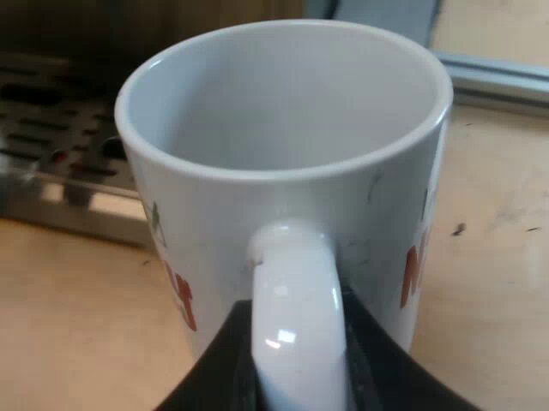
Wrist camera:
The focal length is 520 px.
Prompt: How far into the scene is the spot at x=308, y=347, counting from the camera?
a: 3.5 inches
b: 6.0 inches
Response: a

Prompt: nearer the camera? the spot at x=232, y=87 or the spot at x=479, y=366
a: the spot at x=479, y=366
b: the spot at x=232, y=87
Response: b

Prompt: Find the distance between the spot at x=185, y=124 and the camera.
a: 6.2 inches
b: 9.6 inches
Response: a

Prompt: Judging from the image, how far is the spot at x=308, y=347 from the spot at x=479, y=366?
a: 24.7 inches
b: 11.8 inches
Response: b

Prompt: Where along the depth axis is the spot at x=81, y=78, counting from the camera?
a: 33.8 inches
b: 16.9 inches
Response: b

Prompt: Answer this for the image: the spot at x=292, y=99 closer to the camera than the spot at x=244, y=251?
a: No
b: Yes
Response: a

